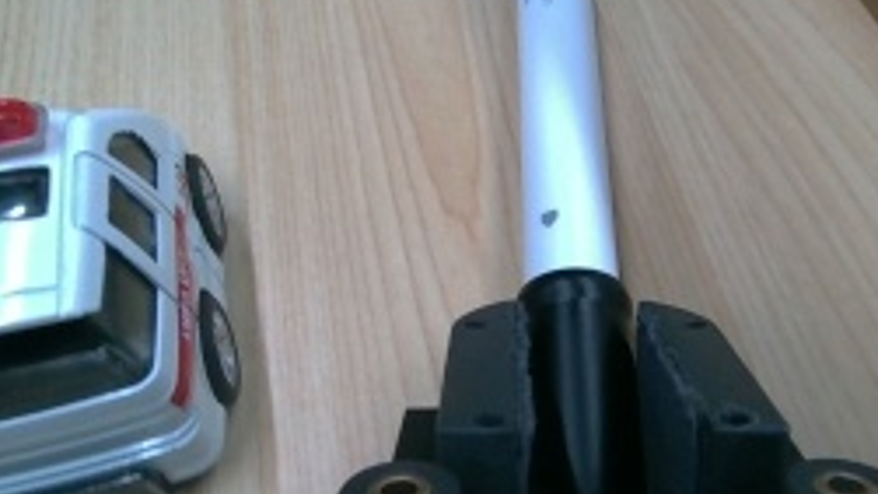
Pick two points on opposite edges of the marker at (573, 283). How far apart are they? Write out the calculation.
Real size ≈ 1.2 cm
Edge pixels: (523, 287), (617, 280)
Size in pixels = √((617 - 523)² + (287 - 280)²) = 94 px
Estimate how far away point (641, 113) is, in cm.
14.8
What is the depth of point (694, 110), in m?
0.149
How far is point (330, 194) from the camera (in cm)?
13.6
